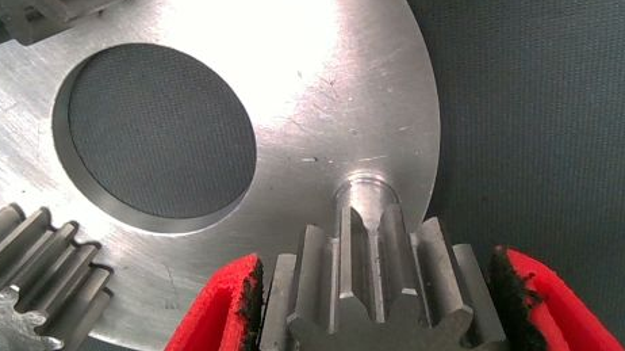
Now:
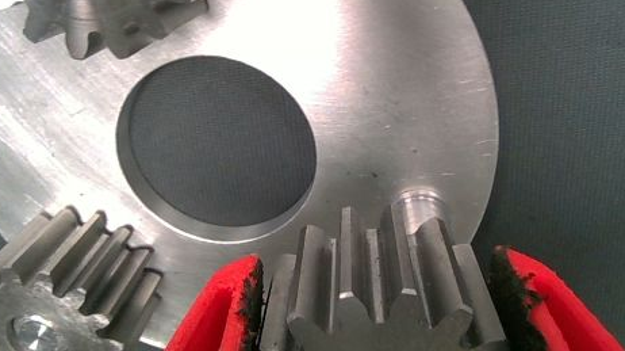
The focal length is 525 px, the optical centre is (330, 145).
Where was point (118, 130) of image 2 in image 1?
[54, 124]
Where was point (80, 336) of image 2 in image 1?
[18, 335]
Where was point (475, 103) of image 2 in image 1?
[413, 81]
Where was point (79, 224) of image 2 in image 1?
[21, 221]
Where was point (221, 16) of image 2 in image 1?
[145, 2]
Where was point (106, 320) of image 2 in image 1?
[42, 317]
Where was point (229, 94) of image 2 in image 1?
[165, 82]
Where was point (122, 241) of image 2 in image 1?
[65, 237]
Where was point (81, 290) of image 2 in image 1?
[14, 287]
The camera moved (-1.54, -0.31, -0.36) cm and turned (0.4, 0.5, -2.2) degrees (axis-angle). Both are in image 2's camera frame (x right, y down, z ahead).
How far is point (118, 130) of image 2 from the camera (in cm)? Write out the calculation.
Match in image 1: (54, 124)
Lens distortion: small
Corrected for the turn = (54, 124) rotated by (-0.4, -0.5, 2.2) degrees = (49, 117)
Parallax in x = 49 - 118 = -69 px
Pixels from centre = 49 - 330 = -281 px
Depth = (focal length · move right - pixels from centre · move ahead) / parallax = (525 · (-1.54) - (-281) · (-0.36)) / (-69) = (-808.5 - 101.16) / (-69) = -909.66 / (-69) = 13.2 cm
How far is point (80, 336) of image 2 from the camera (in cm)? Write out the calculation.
Match in image 1: (18, 335)
Lens distortion: small
Corrected for the turn = (18, 335) rotated by (-0.4, -0.5, 2.2) degrees = (4, 328)
Parallax in x = 4 - 80 = -76 px
Pixels from centre = 4 - 330 = -326 px
Depth = (focal length · move right - pixels from centre · move ahead) / parallax = (525 · (-1.54) - (-326) · (-0.36)) / (-76) = (-808.5 - 117.36) / (-76) = -925.86 / (-76) = 12.2 cm
